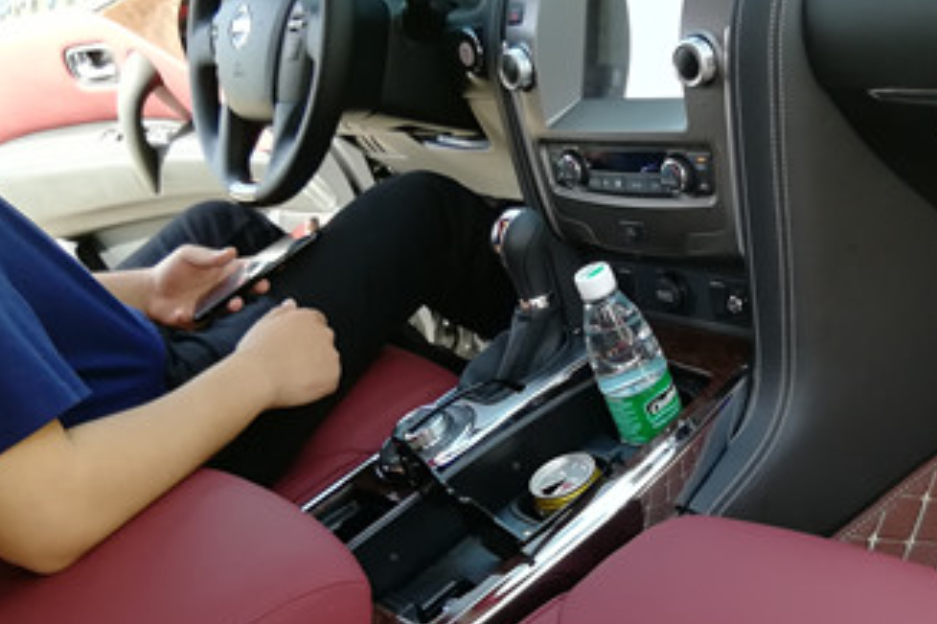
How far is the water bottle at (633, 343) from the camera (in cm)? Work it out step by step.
Endpoints: (584, 265), (658, 437)
Actual span ≈ 16.4 cm
Apparent span = √((658 - 584)² + (437 - 265)²) = 187 px
Focal length ≈ 1230 px
Depth = focal length × actual span / apparent span = 1230 × 16.4 / 187 = 107.9 cm
